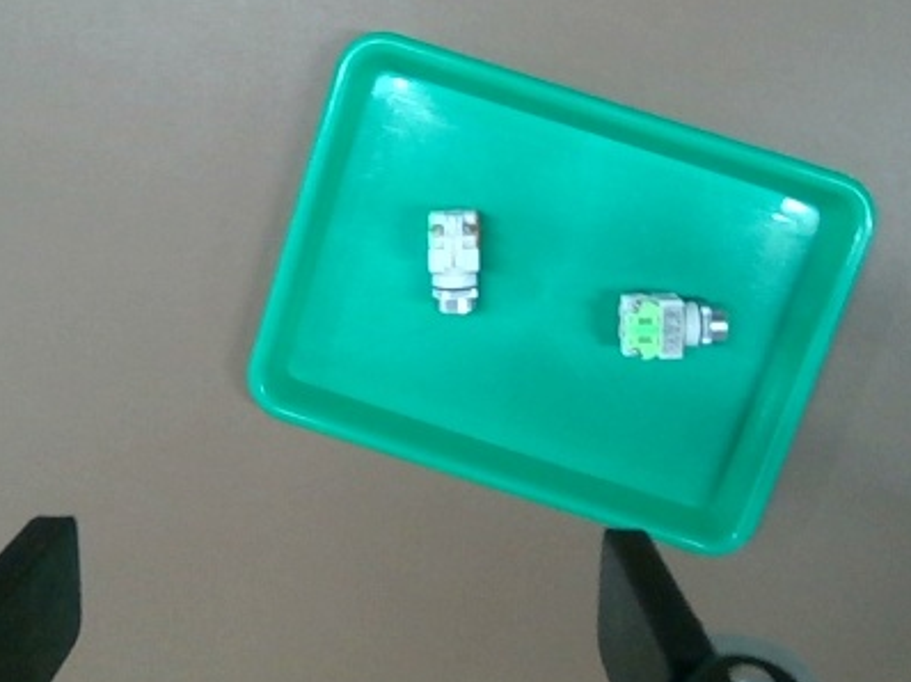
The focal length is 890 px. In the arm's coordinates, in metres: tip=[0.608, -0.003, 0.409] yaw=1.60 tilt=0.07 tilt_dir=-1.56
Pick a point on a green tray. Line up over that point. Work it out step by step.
Green tray: pixel (600, 197)
Spot straight below the gripper: (423, 283)
Error right in the image ≈ 0.113 m
Error up in the image ≈ 0.054 m
Image right, in the arm's axes = (cos(yaw), sin(yaw)) = (cos(1.60), sin(1.60)) = (-0.029, 1.000)
Image up, in the arm's axes = (-sin(yaw), cos(yaw)) = (-1.000, -0.029)
Move = error right * image right + error up * image up = 0.113 * (-0.029, 1.000) + 0.054 * (-1.000, -0.029) = (-0.057, 0.111) m
Target = tip + move = (0.608, -0.003) + (-0.057, 0.111) = (0.551, 0.108) m
Length of the move = sqrt((-0.057)^2 + 0.111^2) = 0.125 m
Lined up to begin with (within 0.02 m)? 0.125 >= 0.02, so no
